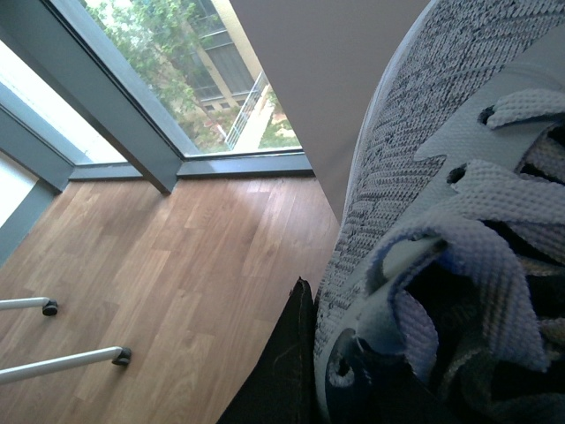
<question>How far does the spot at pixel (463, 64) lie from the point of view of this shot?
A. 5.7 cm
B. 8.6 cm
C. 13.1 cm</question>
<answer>B. 8.6 cm</answer>
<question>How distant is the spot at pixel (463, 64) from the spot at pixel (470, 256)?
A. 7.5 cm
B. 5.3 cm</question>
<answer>B. 5.3 cm</answer>
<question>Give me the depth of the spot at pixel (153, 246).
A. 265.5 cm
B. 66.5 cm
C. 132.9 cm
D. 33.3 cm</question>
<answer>C. 132.9 cm</answer>
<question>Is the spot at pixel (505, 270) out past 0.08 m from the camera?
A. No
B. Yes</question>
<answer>A. No</answer>
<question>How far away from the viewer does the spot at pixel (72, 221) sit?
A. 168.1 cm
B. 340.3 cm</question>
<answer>A. 168.1 cm</answer>
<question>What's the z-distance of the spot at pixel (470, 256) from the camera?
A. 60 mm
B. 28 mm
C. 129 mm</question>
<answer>A. 60 mm</answer>
